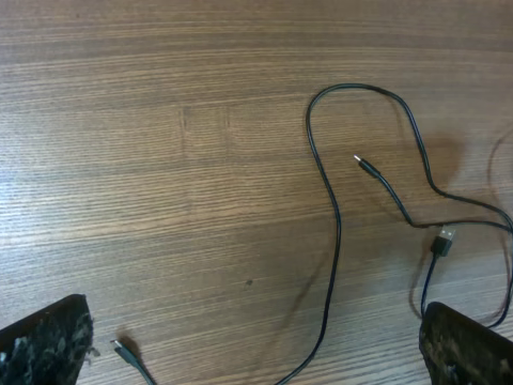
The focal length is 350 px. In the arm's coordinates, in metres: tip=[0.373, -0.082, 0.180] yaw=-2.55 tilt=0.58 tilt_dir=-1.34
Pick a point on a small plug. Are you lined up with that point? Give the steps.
Small plug: pixel (441, 245)
Spot straight below the gripper: (205, 252)
Gap right in the image ≈ 0.226 m
Gap up in the image ≈ 0.005 m
Image right, in the arm's axes = (cos(yaw), sin(yaw)) = (cos(-2.55), sin(-2.55)) = (-0.830, -0.558)
Image up, in the arm's axes = (-sin(yaw), cos(yaw)) = (0.558, -0.830)
Move = gap right × image right + gap up × image up = 0.226 × (-0.830, -0.558) + 0.005 × (0.558, -0.830) = (-0.185, -0.130) m
New position = tip + move = (0.373, -0.082) + (-0.185, -0.130) = (0.188, -0.212) m
Length of the move = √((-0.185)² + (-0.130)²) = 0.226 m
Lined up (within 0.02 m)? 0.226 ≥ 0.02, so no
